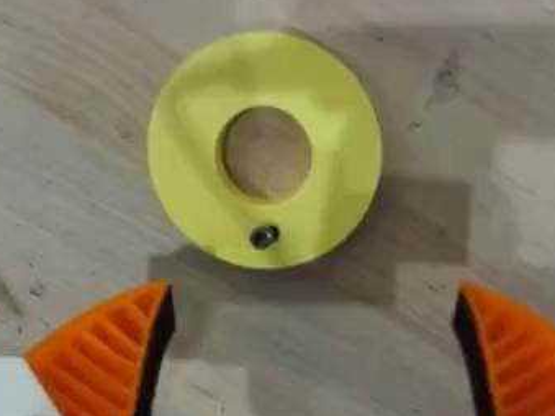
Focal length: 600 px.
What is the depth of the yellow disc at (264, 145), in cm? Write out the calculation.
Physical size ≈ 8.9 cm
Edges: (264, 31), (264, 267)
Size in pixels = 267 - 31 = 236 px
Distance from the camera = focal length * physical size / size in pixels = 600 * 8.9 / 236 = 22.6 cm
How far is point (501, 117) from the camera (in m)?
0.24
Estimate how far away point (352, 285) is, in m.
0.26
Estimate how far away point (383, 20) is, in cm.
23.1
